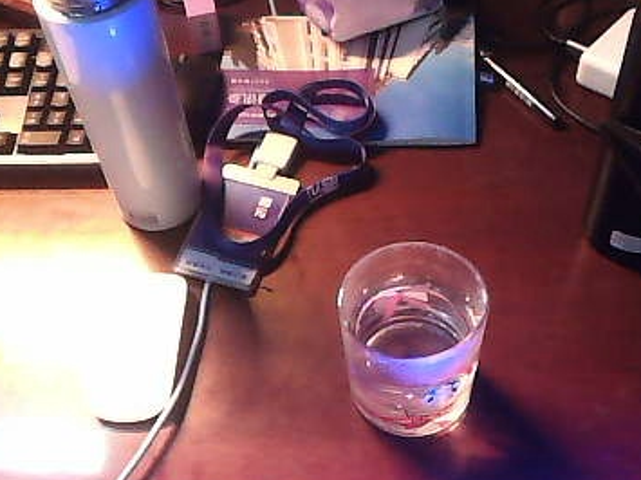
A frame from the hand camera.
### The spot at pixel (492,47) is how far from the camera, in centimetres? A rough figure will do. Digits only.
70

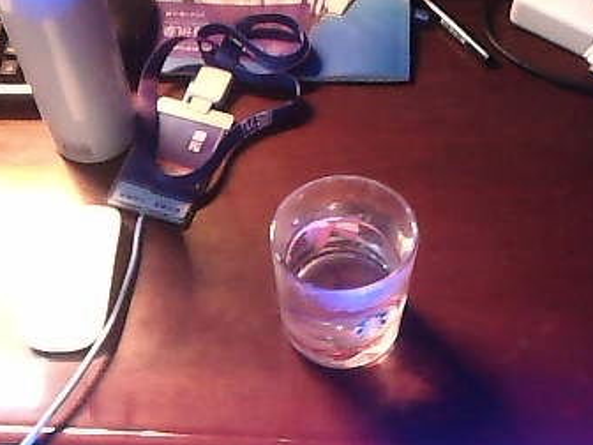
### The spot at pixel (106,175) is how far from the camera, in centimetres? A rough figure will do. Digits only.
58

